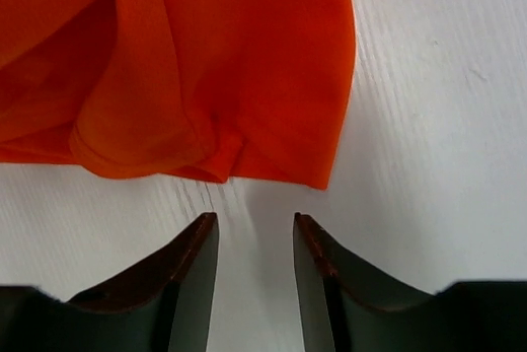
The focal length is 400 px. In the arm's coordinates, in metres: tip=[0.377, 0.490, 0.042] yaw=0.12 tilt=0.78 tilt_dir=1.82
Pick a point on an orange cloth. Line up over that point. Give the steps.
Orange cloth: pixel (121, 51)
Spot straight below the gripper: (263, 208)
Offset right in the image ~ -0.042 m
Offset up in the image ~ 0.061 m
Image right, in the arm's axes = (cos(yaw), sin(yaw)) = (cos(0.12), sin(0.12)) = (0.993, 0.120)
Image up, in the arm's axes = (-sin(yaw), cos(yaw)) = (-0.120, 0.993)
Move = offset right * image right + offset up * image up = -0.042 * (0.993, 0.120) + 0.061 * (-0.120, 0.993) = (-0.049, 0.056) m
Target = tip + move = (0.377, 0.490) + (-0.049, 0.056) = (0.328, 0.546) m
Length of the move = sqrt((-0.049)**2 + 0.056**2) = 0.074 m
Lined up already (within 0.02 m)? 0.074 >= 0.02, so no
